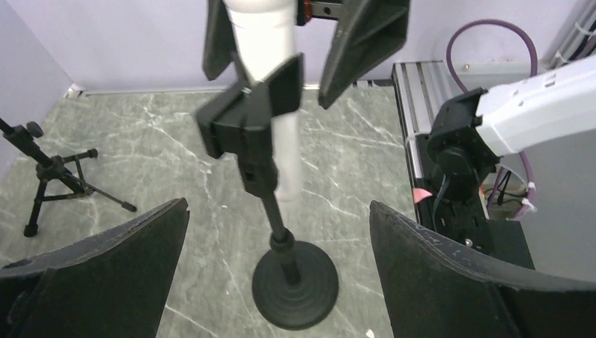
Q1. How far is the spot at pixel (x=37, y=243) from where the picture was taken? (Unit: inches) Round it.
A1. Somewhere near 19 in.

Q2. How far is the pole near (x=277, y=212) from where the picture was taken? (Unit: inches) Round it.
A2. Somewhere near 9 in.

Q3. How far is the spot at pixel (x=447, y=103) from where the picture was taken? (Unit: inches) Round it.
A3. Somewhere near 16 in.

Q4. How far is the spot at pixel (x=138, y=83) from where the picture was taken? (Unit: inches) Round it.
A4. Somewhere near 28 in.

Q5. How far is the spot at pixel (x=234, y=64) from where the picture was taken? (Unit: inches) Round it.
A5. Somewhere near 7 in.

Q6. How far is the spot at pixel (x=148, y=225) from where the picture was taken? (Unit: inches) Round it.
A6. Somewhere near 4 in.

